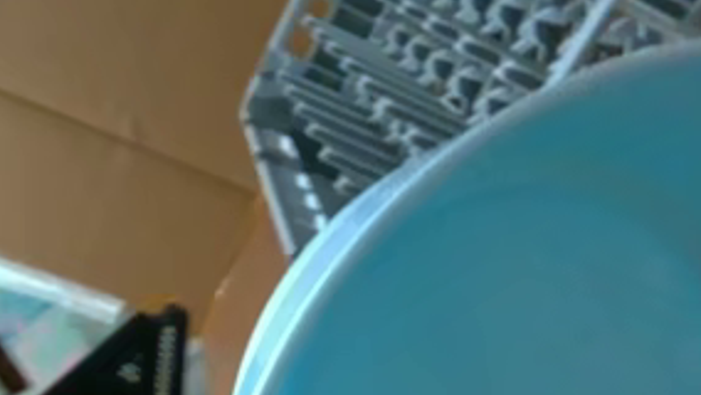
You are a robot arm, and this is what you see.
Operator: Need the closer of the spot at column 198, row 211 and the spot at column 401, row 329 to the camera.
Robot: The spot at column 401, row 329.
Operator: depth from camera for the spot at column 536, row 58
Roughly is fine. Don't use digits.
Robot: Fifty-one centimetres.
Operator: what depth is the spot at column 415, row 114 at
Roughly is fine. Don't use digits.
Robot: Sixty-two centimetres.
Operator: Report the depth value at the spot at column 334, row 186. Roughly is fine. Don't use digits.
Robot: Sixty-four centimetres.
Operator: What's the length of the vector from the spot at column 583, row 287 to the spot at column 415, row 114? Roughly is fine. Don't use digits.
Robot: Forty-nine centimetres.
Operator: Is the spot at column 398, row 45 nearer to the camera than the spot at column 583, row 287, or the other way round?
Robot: The spot at column 583, row 287.
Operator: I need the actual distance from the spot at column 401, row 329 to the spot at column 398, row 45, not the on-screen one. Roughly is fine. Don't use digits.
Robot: Fifty-nine centimetres.
